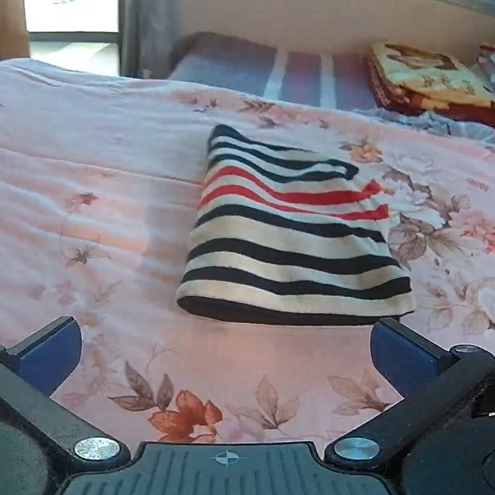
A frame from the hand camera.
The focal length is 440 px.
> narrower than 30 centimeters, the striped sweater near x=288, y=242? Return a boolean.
True
